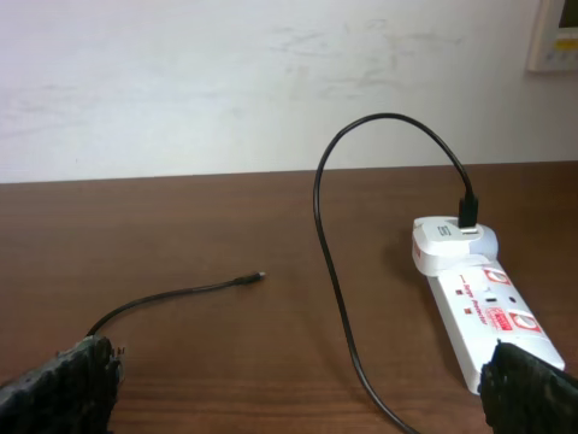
The range from the camera to the strip located at column 489, row 306 is 12.0 inches.
As the crow flies, the spot at column 254, row 213 to the strip located at column 489, row 306 is 12.3 inches.
The spot at column 24, row 326 and the white wall located at column 224, row 83 differ in depth, and the closer of them is the spot at column 24, row 326.
